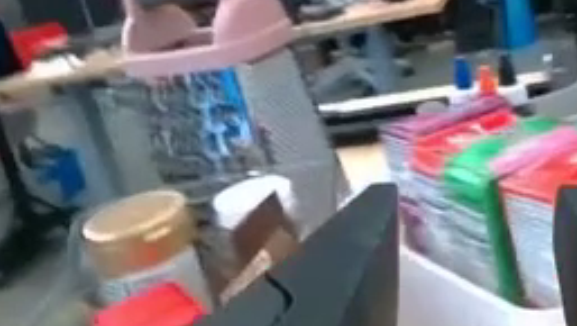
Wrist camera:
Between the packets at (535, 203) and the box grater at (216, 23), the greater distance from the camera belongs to the box grater.
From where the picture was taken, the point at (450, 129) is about 40.3 cm away.
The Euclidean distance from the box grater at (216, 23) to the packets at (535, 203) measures 25.4 cm.
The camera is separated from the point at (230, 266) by 34.7 cm.
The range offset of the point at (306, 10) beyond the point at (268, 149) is 183.1 cm.
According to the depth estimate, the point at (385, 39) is 248.1 cm from the camera.
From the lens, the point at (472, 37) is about 226.9 cm away.
